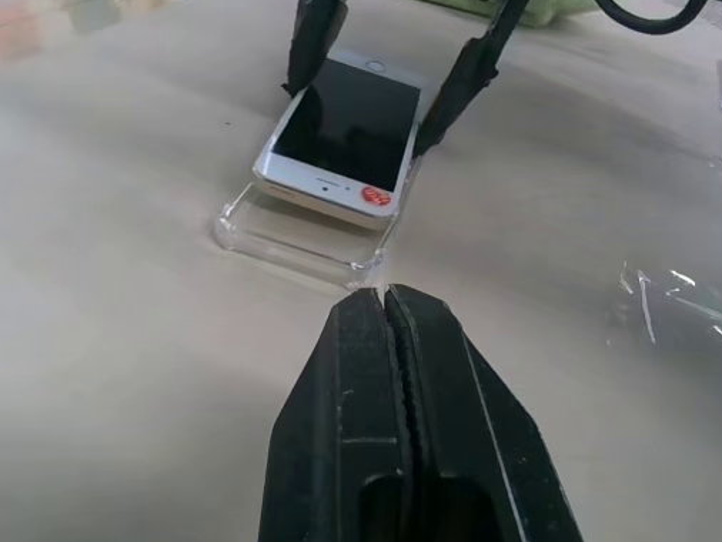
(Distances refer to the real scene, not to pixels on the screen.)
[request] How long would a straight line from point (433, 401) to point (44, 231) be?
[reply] About 155 mm.
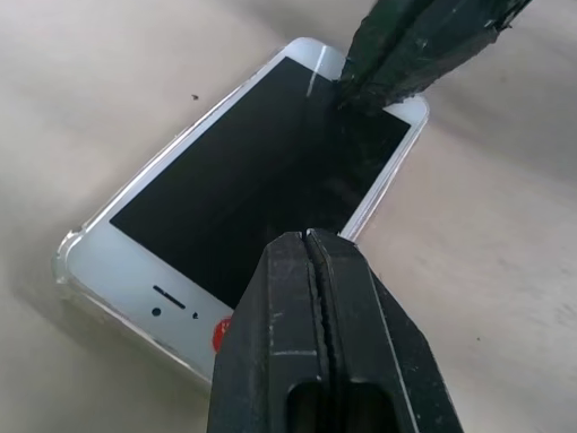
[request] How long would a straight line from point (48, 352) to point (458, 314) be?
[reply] About 107 mm.
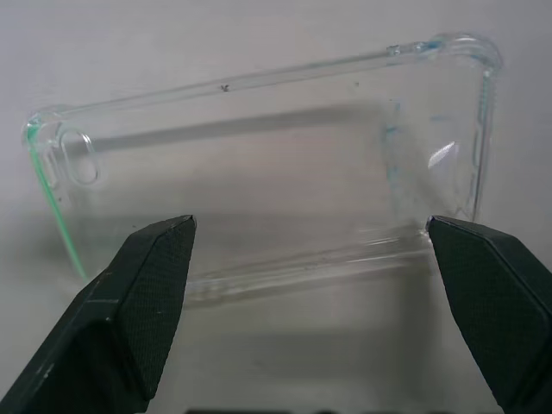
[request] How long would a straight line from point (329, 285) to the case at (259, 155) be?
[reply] About 48 mm.
